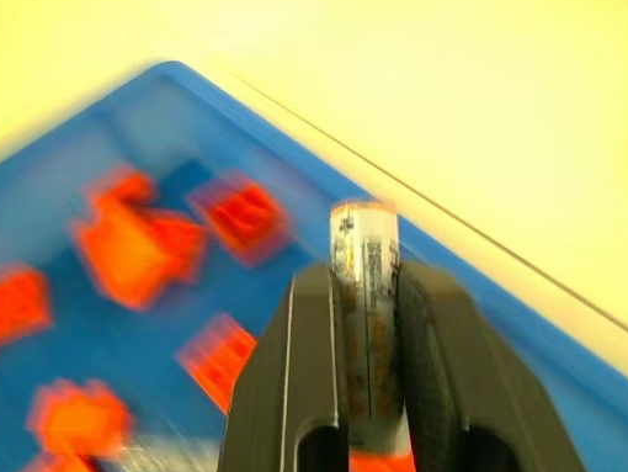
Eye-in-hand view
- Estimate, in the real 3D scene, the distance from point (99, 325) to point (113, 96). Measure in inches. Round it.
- 5 inches.
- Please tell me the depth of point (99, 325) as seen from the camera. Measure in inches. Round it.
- 9 inches.
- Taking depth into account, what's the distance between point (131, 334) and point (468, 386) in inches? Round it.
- 8 inches.
